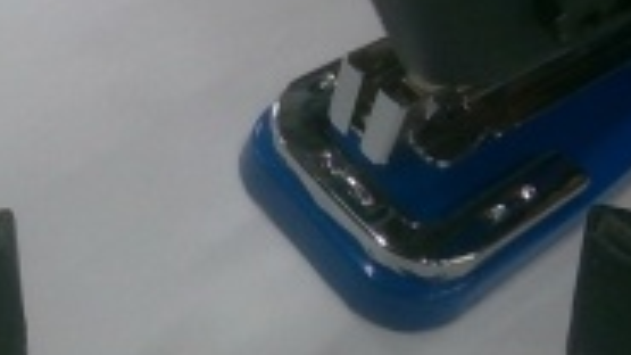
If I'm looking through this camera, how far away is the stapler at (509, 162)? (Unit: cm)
The stapler at (509, 162) sits about 15cm away.
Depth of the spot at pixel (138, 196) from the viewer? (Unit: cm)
Roughly 15cm from the viewpoint.
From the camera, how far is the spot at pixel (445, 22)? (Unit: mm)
Its depth is about 95mm.
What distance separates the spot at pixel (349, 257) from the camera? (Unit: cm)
The depth is 14cm.
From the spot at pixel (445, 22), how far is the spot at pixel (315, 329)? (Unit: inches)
I'd say 3in.
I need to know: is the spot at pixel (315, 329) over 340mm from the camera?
nope
